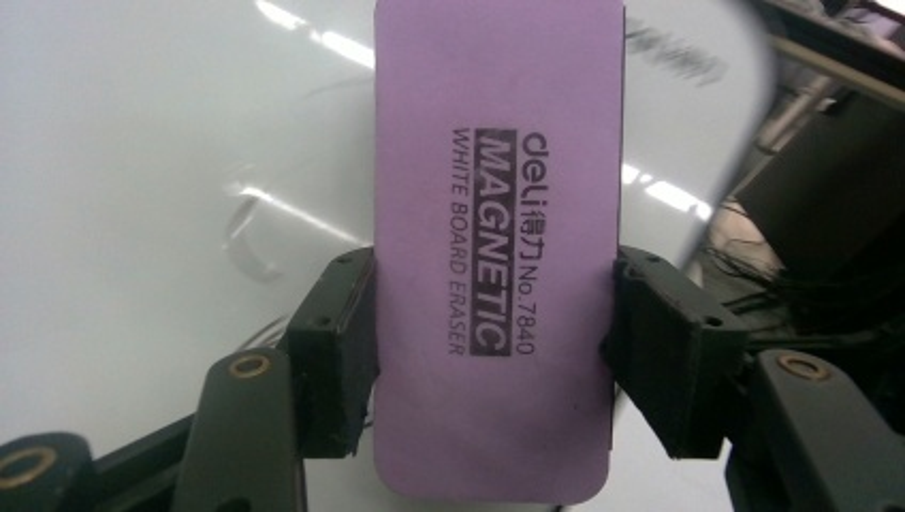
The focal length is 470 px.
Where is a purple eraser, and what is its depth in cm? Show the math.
Location: (500, 69)
Edge pixels: (376, 251), (615, 251)
Apparent span = 615 - 376 = 239 px
Real span ≈ 4.8 cm
Depth = focal length * real span / apparent span = 470 * 4.8 / 239 = 9.4 cm
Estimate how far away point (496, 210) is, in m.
0.093
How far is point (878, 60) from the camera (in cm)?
90.9
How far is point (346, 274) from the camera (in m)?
0.088
